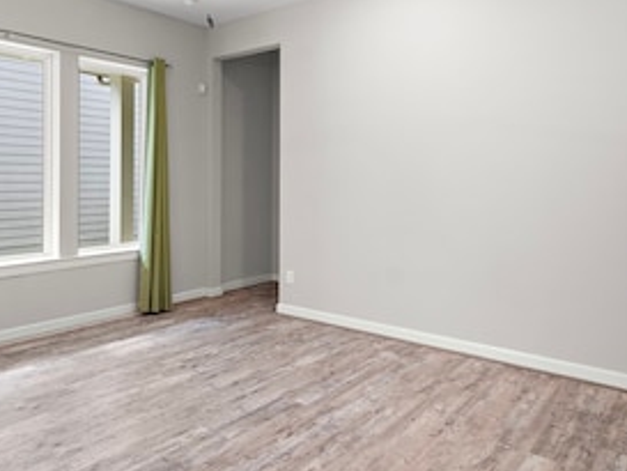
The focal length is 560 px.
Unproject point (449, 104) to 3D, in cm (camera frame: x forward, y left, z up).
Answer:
(441, -98, 103)

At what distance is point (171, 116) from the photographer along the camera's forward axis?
17.7 feet

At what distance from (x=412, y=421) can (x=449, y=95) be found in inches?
94.7

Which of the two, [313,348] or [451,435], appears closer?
[451,435]

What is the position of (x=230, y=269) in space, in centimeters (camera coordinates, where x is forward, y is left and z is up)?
(653, 102, -37)

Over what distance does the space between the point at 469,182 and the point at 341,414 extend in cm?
202

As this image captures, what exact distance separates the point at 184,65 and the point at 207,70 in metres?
0.31

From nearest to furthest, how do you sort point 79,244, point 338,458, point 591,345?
point 338,458 → point 591,345 → point 79,244

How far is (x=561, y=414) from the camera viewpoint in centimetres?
349

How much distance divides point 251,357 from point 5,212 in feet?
7.53

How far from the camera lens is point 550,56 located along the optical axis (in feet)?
13.0

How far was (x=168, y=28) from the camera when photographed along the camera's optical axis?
5281mm

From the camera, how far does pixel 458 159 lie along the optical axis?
14.5ft

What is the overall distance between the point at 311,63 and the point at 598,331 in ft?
9.87

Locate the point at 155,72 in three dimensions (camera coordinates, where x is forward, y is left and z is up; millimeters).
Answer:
(5089, 1551, 1588)

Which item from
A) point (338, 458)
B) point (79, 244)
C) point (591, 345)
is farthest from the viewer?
point (79, 244)

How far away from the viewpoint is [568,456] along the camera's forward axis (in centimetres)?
300

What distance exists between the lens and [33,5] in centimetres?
405

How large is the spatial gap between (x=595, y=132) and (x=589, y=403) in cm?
164

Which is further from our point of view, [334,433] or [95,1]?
[95,1]

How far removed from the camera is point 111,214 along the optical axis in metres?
5.22

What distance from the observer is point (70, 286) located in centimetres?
464
